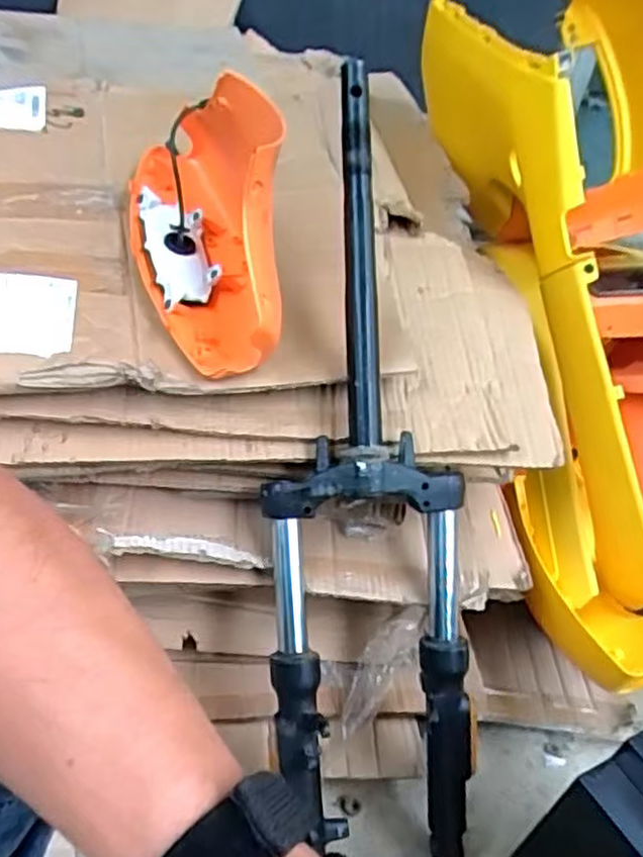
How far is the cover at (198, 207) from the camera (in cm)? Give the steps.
Opposite edges: (225, 72), (219, 380)
Physical size ≈ 27.4 cm
Apparent size = √((225 − 219)² + (380 − 72)²) = 308 px
Focal length ≈ 720 px
Distance = focal length × physical size ÷ apparent size = 720 × 27.4 ÷ 308 = 64.1 cm
